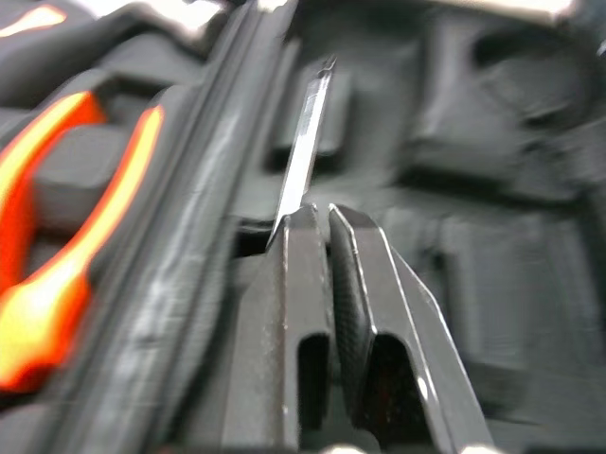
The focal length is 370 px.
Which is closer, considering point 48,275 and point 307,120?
point 48,275

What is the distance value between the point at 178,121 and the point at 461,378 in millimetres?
109

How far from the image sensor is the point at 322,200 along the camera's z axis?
114mm

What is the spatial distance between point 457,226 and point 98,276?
0.330 ft

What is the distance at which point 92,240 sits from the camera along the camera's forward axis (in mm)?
99

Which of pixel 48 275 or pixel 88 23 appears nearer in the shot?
pixel 48 275

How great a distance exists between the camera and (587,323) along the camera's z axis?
0.350 feet

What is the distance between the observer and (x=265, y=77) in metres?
0.136

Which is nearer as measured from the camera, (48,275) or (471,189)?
(48,275)

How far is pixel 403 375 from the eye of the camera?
57 millimetres

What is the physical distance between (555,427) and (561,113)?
113 mm

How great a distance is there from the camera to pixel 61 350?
3.43 inches

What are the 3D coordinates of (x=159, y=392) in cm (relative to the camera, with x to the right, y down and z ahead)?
(-3.1, 3.6, 8.1)

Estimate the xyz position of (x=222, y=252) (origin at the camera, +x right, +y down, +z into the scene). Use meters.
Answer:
(-0.021, 0.007, 0.099)

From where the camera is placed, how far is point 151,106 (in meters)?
0.130

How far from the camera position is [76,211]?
11.0 cm

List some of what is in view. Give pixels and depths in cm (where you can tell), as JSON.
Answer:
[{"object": "metal shaft", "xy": [305, 142], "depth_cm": 12.7}, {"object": "orange pliers", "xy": [66, 246]}]

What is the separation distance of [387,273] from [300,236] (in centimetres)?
1.9
